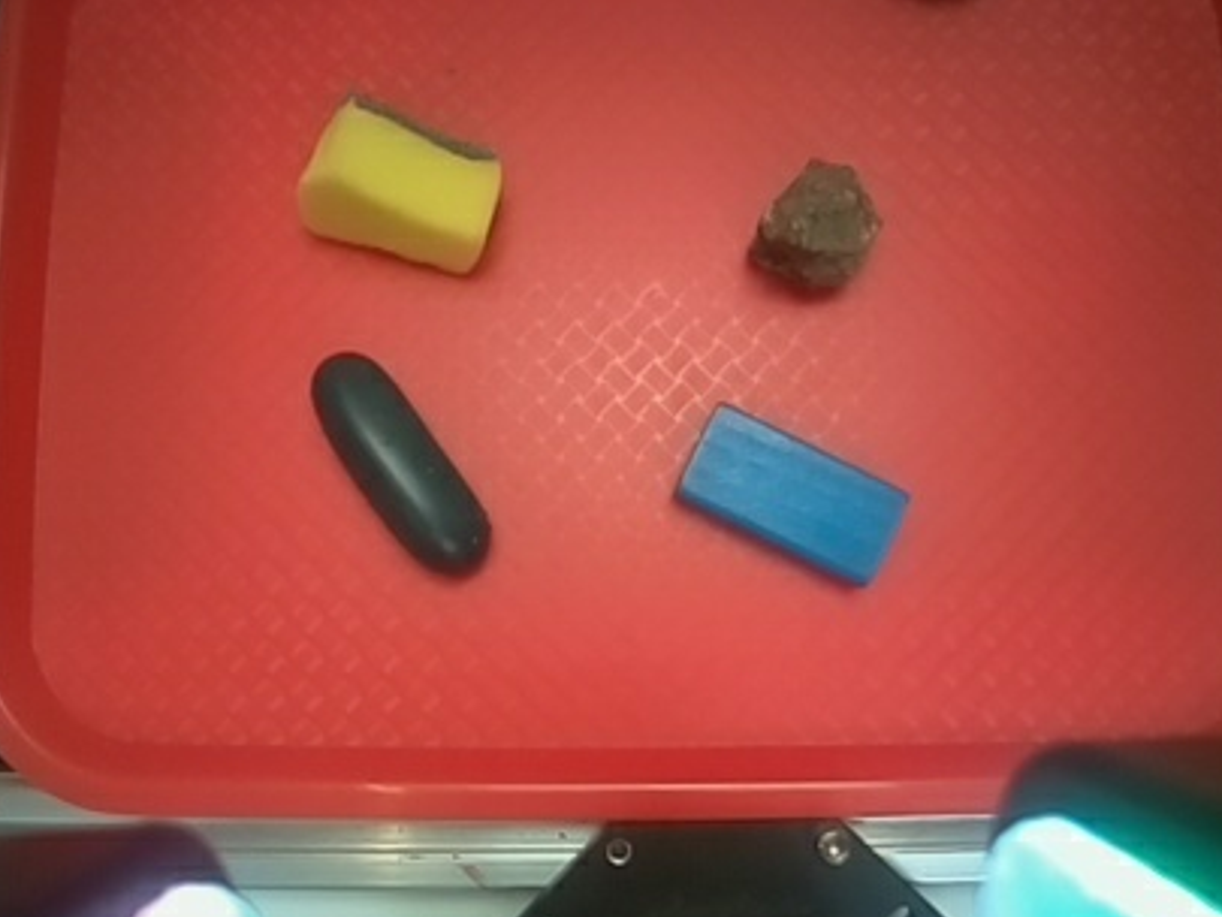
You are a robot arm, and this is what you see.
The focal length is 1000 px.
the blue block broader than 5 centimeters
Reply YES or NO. NO
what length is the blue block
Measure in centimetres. 6.0 centimeters
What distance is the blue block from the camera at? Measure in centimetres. 27.0 centimeters
